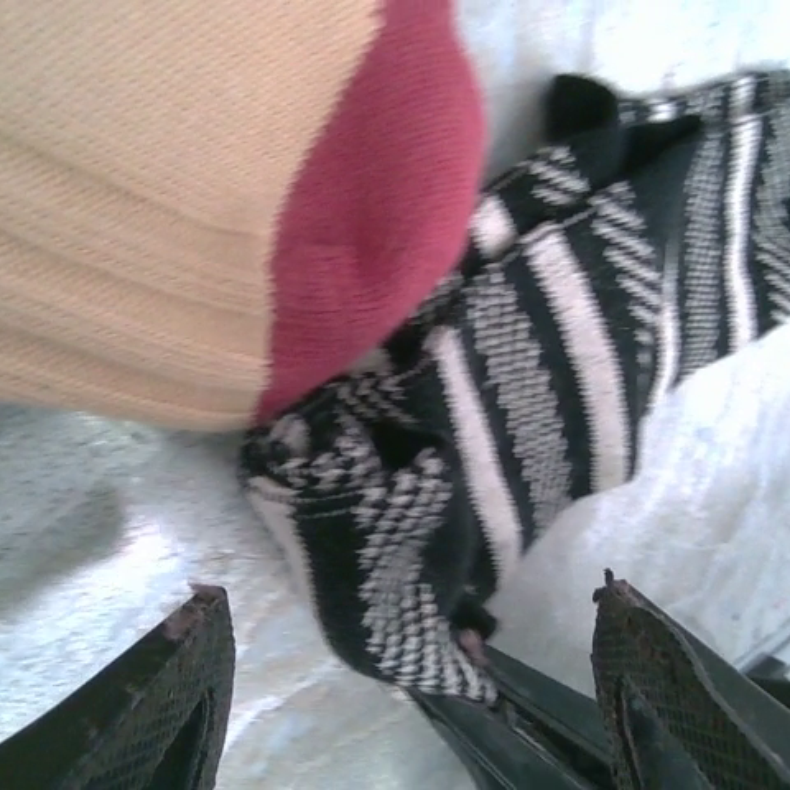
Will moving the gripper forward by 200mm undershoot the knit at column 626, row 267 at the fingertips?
no

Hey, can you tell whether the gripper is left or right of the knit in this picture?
left

